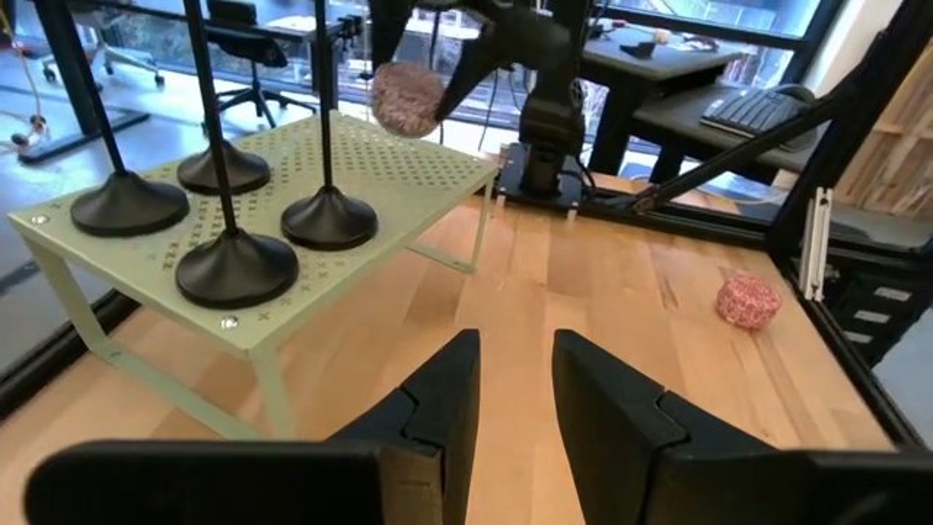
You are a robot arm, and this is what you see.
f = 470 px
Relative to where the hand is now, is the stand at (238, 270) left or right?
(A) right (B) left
B

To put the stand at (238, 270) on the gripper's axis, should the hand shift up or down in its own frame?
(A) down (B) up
A

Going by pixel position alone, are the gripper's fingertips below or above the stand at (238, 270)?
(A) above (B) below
B

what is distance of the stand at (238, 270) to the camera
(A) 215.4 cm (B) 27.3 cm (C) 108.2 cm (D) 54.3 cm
B

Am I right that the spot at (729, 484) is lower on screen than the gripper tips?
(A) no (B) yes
B

